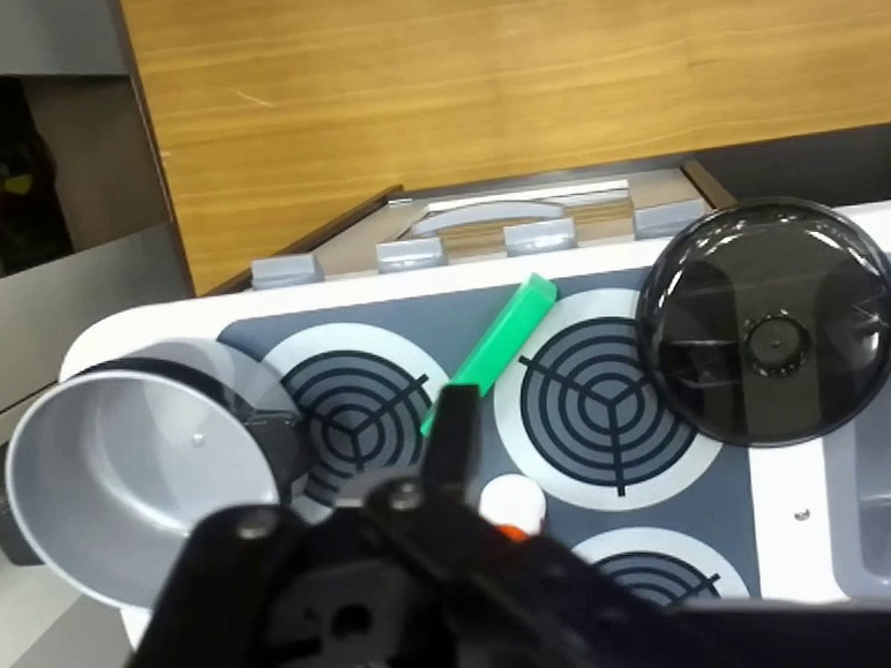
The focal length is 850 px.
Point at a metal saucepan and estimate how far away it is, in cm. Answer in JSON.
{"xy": [159, 440], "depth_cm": 44.3}
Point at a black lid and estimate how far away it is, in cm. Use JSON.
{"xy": [770, 295], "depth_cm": 38.7}
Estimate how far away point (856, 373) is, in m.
0.394
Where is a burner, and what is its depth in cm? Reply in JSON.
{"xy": [606, 449], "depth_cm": 43.0}
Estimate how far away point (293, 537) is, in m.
0.106
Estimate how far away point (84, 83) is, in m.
1.107
